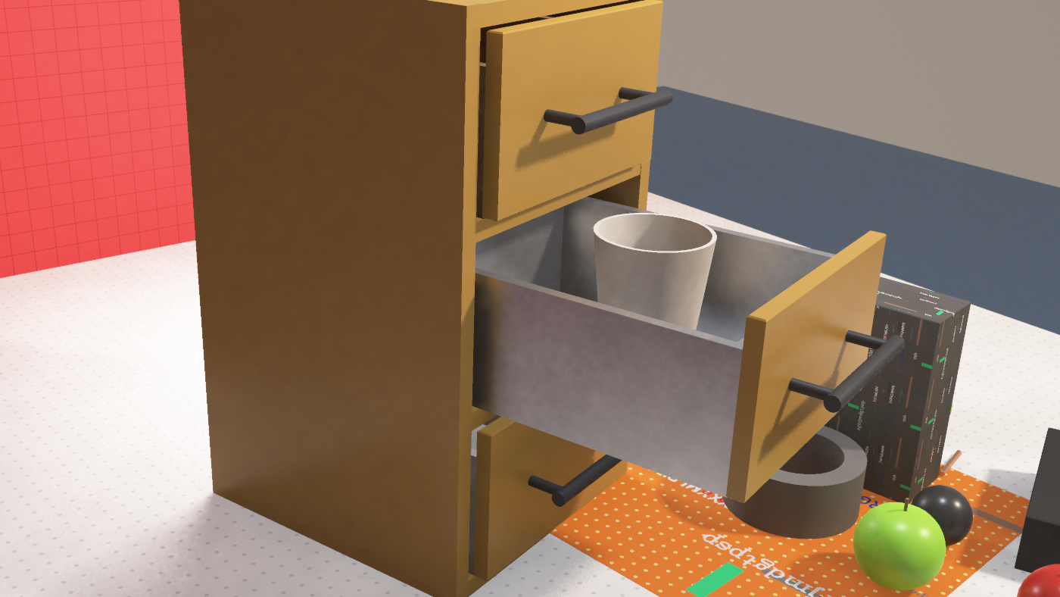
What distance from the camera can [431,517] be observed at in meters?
0.834

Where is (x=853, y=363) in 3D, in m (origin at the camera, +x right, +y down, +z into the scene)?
(0.222, 0.044, 0.823)

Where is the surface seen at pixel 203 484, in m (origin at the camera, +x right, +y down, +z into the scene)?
(-0.269, 0.153, 0.987)

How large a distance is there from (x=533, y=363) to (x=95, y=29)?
85.7 cm

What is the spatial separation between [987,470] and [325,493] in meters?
0.580

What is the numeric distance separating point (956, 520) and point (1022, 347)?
1.537ft

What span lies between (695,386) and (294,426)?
33.4cm

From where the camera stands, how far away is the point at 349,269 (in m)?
0.810

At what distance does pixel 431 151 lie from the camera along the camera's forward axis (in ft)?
2.423

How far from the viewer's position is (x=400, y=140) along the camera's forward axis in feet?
2.462

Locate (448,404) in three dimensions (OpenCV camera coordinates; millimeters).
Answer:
(-54, 70, 793)

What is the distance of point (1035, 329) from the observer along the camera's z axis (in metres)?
1.365

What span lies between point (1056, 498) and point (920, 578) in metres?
0.151

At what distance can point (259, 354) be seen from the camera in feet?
2.923

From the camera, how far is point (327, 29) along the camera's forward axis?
2.488 feet

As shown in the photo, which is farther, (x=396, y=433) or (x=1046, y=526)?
(x=1046, y=526)

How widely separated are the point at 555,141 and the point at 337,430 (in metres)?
0.264

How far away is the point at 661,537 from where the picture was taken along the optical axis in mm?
940

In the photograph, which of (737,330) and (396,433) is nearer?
(396,433)

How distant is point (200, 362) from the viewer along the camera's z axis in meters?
1.203
